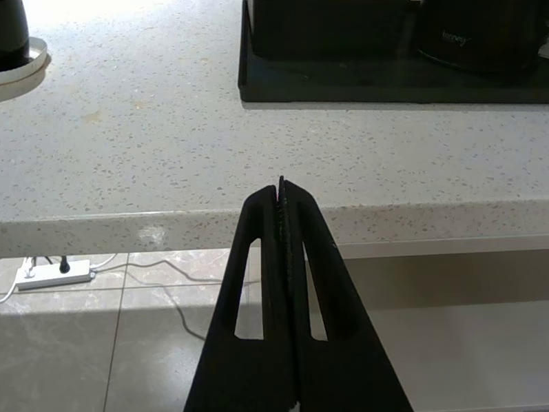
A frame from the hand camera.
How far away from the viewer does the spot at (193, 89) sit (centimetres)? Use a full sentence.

Relative to the camera, the spot at (193, 89) sits at a depth of 43.4 centimetres.

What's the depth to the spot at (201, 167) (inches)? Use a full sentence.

The range from the camera to the spot at (201, 167) is 13.6 inches.

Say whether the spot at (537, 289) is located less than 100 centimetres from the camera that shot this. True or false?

True

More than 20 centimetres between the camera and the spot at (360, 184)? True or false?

True

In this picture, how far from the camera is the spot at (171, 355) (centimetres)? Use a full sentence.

The camera is separated from the spot at (171, 355) by 120.5 centimetres.

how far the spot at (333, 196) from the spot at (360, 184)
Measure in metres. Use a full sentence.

distance from the spot at (333, 196) to the spot at (360, 184) is roughly 0.026 metres

